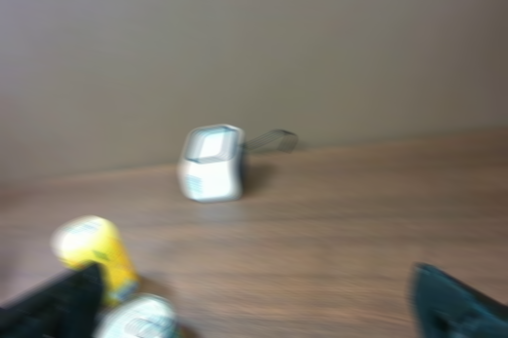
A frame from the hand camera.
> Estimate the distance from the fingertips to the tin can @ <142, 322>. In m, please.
0.251 m, roughly.
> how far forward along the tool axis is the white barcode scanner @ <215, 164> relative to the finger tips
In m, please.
Around 0.394 m forward.
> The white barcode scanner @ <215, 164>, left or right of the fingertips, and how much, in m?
Probably 0.075 m left.
